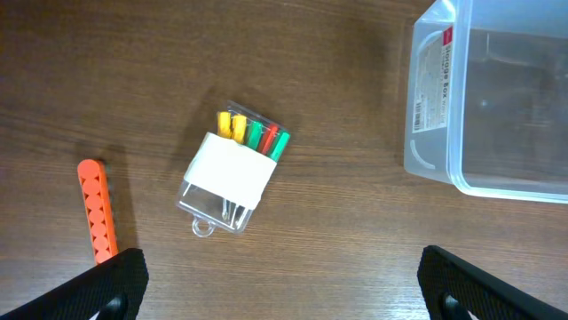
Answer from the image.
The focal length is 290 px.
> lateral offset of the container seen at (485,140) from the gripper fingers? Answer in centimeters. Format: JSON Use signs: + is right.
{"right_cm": 21.9}
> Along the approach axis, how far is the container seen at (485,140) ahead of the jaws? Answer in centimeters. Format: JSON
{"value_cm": 21.9}
